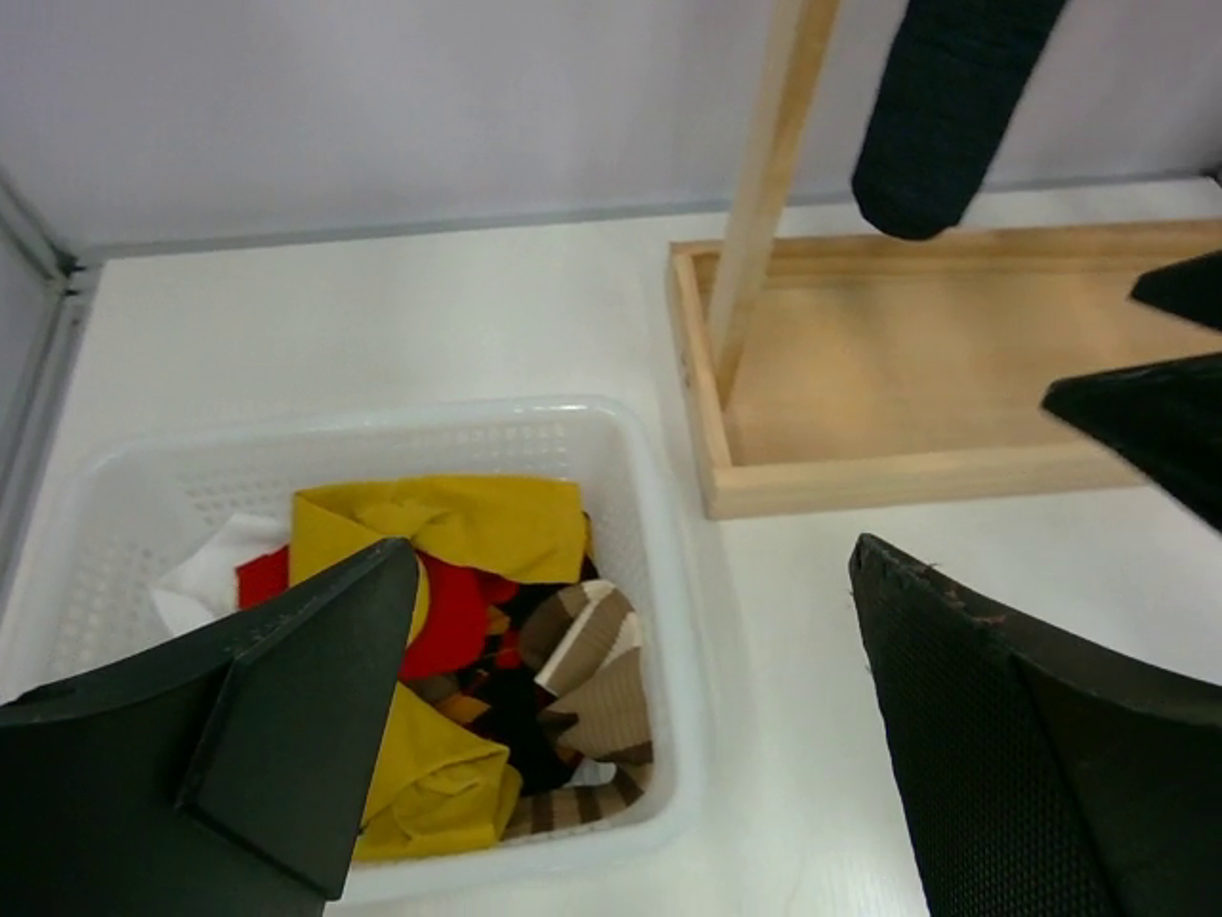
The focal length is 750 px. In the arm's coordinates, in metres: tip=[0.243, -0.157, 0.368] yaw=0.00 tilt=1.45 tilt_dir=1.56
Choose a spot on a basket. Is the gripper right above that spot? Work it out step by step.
Basket: pixel (155, 497)
Going straight down, the gripper lands at: (600, 798)
Error right in the picture: about -0.284 m
Error up in the picture: about 0.168 m
Picture right, in the arm's axes = (cos(yaw), sin(yaw)) = (cos(0.00), sin(0.00)) = (1.000, 0.000)
Picture up, in the arm's axes = (-sin(yaw), cos(yaw)) = (0.000, 1.000)
Move = error right * picture right + error up * picture up = -0.284 * (1.000, 0.000) + 0.168 * (0.000, 1.000) = (-0.284, 0.168) m
Target = tip + move = (0.243, -0.157) + (-0.284, 0.168) = (-0.041, 0.011) m
Distance to move = sqrt((-0.284)^2 + 0.168^2) = 0.330 m
Lined up (within 0.02 m)? 0.330 >= 0.02, so no
